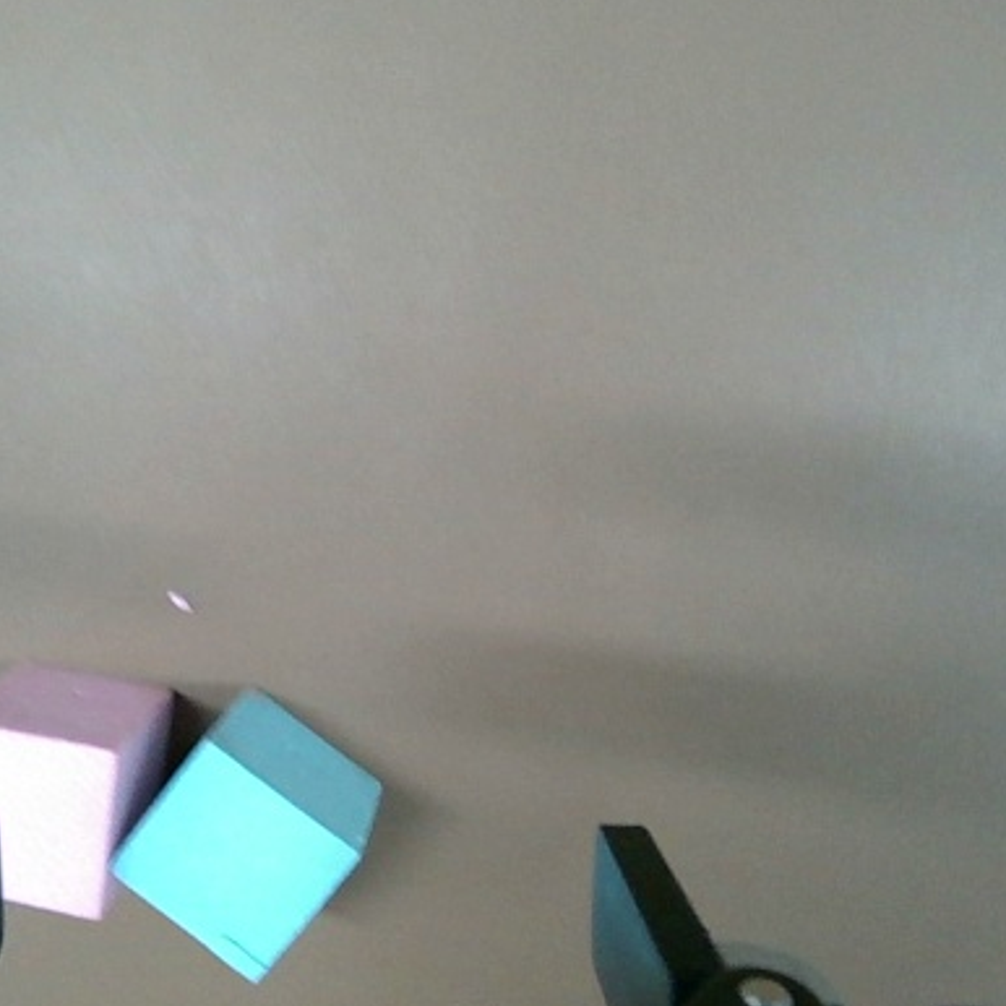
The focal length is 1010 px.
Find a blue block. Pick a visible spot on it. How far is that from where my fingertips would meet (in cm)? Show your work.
Where the fingertips would meet: pixel (299, 875), depth: about 16.4 cm
Blue block: pixel (248, 830), depth: about 32.2 cm
Ahead = object depth - fingertip depth = 32.2 - 16.4 = 15.8 cm
Right of the fingertips: about -2.6 cm
Down from the fingertips: about 4.5 cm
Total distance = sqrt(ahead^2 + right^2 + down^2) = sqrt(15.8^2 + (-2.6)^2 + 4.5^2) = 16.6 cm
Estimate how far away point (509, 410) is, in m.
0.349
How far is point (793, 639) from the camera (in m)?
0.350
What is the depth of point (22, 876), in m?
0.330
